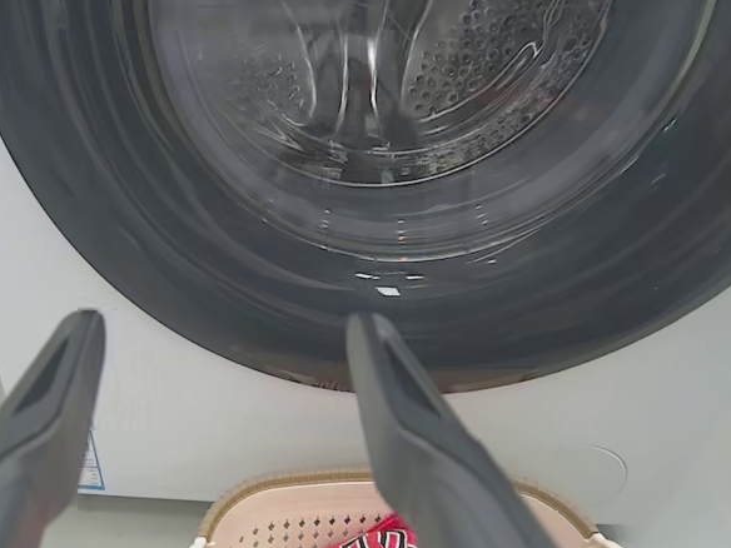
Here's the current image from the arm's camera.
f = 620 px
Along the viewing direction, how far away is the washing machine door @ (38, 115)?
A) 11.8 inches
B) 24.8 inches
A

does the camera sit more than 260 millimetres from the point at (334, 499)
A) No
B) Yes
B

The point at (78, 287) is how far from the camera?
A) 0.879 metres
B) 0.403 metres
B

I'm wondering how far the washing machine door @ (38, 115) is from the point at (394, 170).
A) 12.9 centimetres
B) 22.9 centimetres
B

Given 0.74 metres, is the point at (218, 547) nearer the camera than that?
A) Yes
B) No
A

